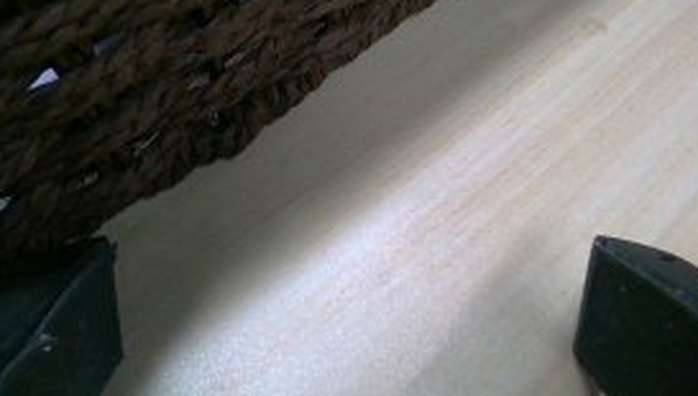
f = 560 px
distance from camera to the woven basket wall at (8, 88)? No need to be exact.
7 cm

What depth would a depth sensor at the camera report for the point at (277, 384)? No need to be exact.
9 cm

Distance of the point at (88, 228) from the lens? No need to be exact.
9 cm

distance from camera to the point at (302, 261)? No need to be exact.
10 cm

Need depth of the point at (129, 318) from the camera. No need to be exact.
9 cm

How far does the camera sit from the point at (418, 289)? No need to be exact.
10 cm

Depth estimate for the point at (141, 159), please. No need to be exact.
10 cm

